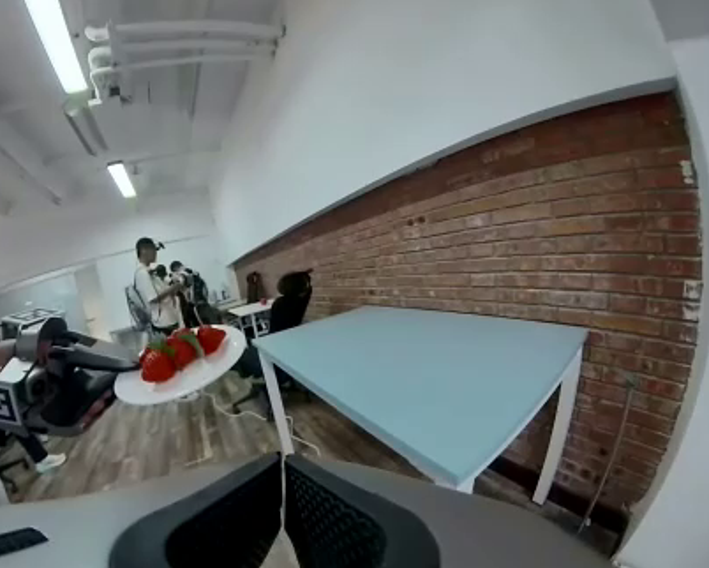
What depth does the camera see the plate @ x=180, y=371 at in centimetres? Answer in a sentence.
The camera is 25 centimeters from the plate @ x=180, y=371.

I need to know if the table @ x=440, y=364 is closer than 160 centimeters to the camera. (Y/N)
Y

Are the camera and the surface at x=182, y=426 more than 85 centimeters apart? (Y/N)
Y

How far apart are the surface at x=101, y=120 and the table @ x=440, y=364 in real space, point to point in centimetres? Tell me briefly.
Roughly 335 centimeters in a straight line.

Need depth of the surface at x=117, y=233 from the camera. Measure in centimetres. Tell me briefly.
Estimated at 361 centimeters.

